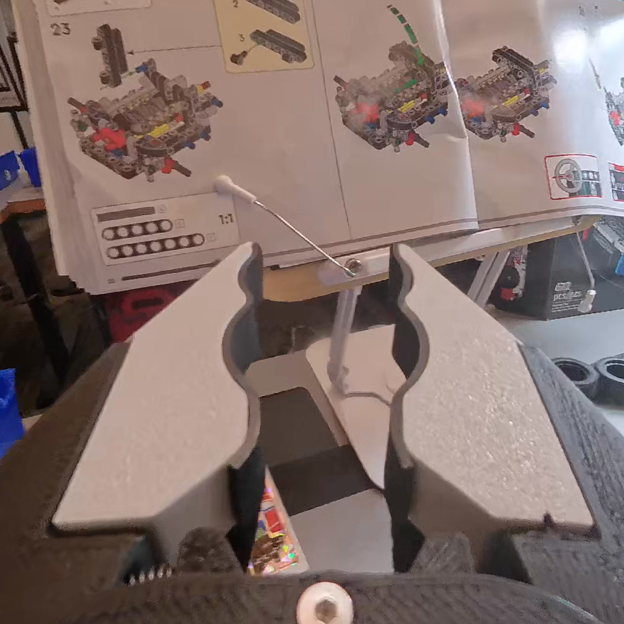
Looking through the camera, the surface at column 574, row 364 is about 41.3 cm away.
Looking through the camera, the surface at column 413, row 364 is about 10.2 cm away.
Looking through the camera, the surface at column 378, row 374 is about 45.3 cm away.
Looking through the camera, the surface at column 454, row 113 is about 30.1 cm away.
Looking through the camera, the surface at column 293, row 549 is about 30.7 cm away.
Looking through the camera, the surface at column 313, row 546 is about 30.6 cm away.
